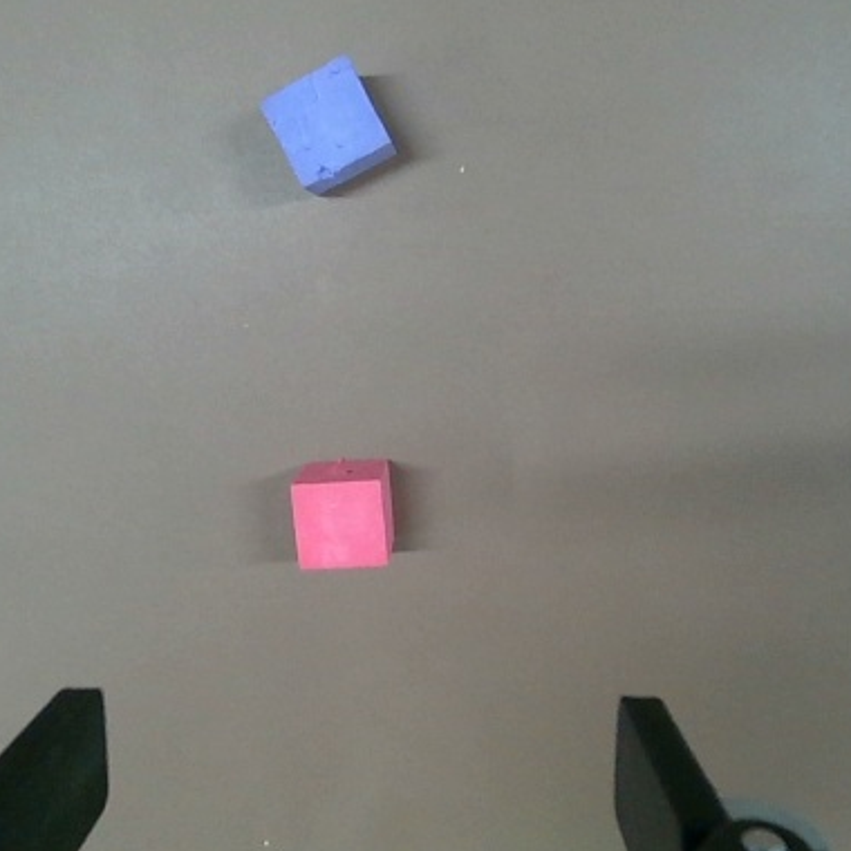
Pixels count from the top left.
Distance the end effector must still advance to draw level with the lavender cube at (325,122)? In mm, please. Approximately 382 millimetres
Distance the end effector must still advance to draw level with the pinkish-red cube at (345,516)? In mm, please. Approximately 405 millimetres
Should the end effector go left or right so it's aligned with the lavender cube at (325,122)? Left
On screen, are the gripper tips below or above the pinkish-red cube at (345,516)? Below
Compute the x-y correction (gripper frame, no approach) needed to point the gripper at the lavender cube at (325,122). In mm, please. Left: 46 millimetres, then up: 209 millimetres
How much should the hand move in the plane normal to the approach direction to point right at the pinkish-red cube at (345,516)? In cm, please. Left: 3.7 centimetres, then down: 3.8 centimetres
